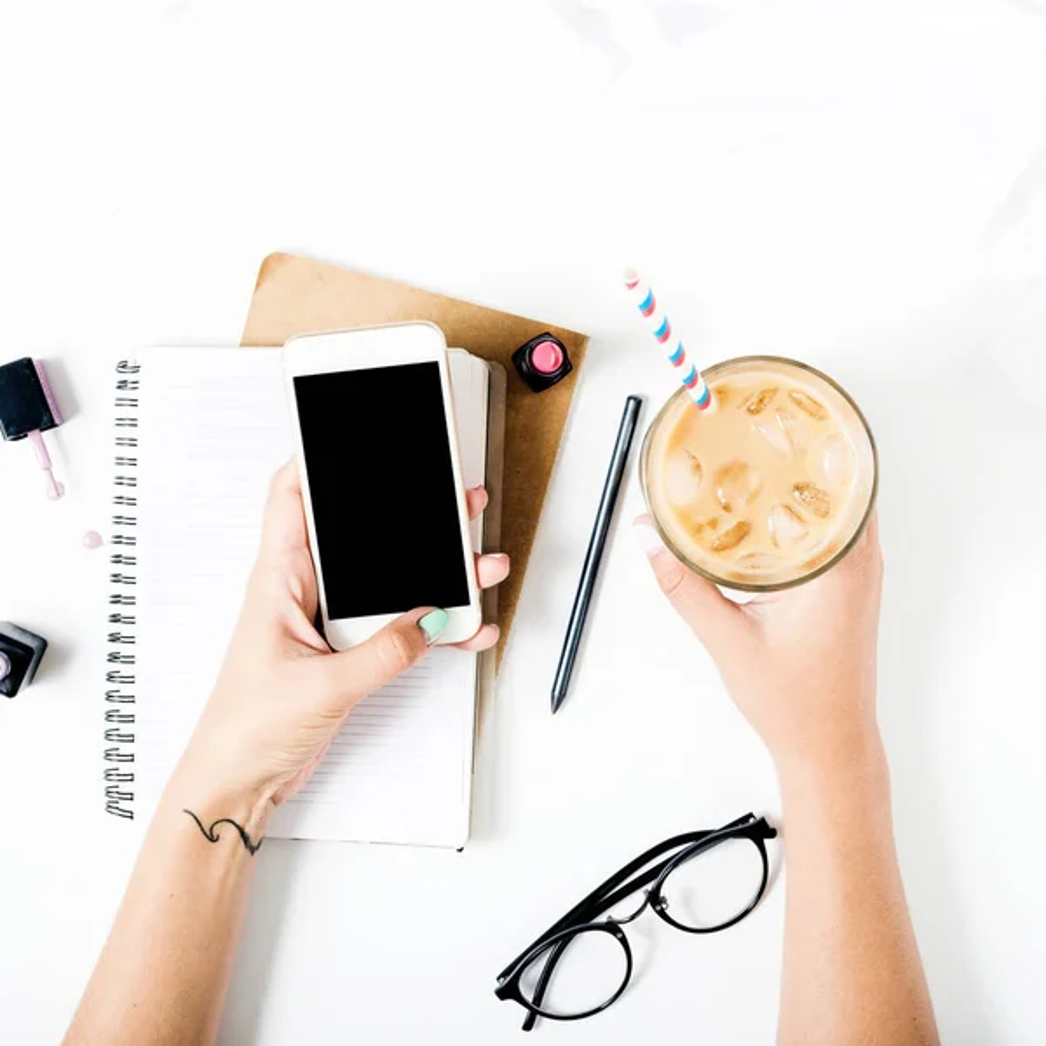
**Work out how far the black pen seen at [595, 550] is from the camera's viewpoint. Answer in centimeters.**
68.6 cm

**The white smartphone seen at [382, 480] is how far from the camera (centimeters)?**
64.9 cm

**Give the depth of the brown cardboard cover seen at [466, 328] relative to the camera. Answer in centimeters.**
69.3 cm

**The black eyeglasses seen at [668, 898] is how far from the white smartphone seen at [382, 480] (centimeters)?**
23.1 cm

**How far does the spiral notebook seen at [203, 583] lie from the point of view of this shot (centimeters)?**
70.1 cm

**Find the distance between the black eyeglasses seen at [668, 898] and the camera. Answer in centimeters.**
69.8 cm

